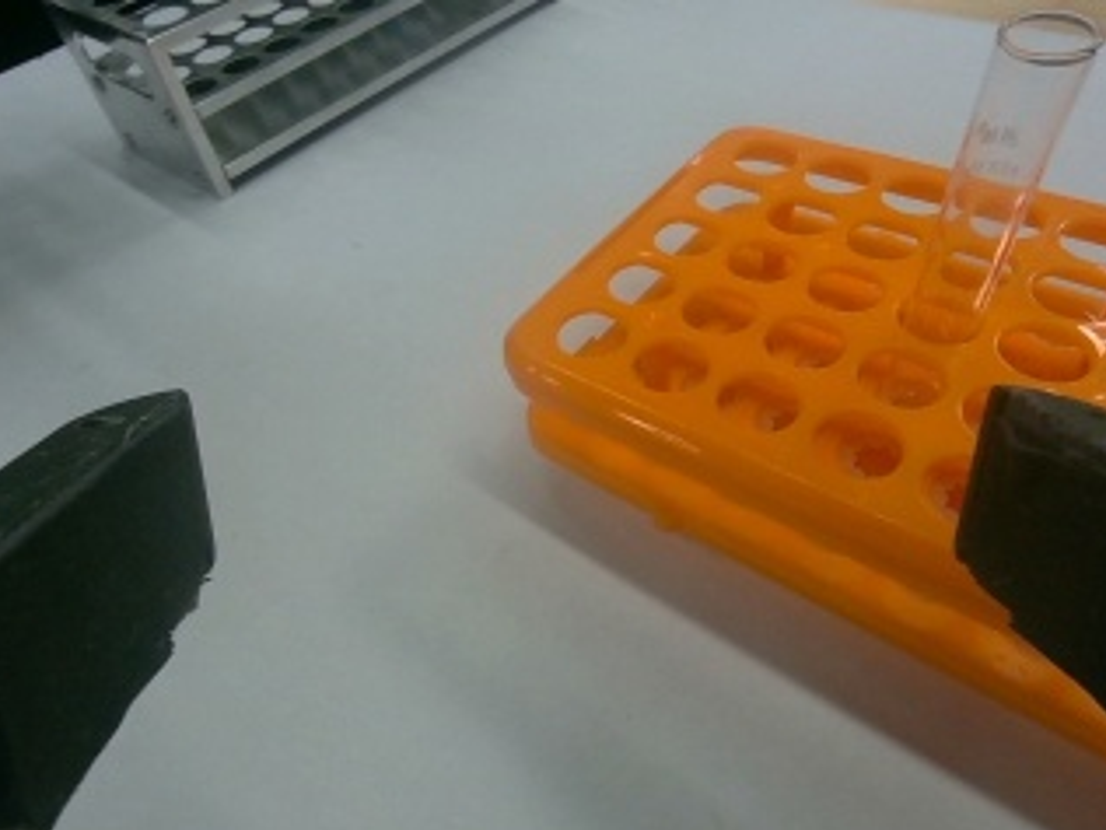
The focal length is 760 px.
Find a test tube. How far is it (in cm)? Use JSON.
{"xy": [1051, 43], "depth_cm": 12.2}
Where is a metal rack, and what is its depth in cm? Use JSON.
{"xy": [222, 78], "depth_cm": 33.2}
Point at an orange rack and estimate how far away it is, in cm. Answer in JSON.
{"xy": [736, 393], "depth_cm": 17.1}
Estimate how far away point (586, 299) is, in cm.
19.7
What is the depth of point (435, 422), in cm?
24.2
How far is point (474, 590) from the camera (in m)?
0.200
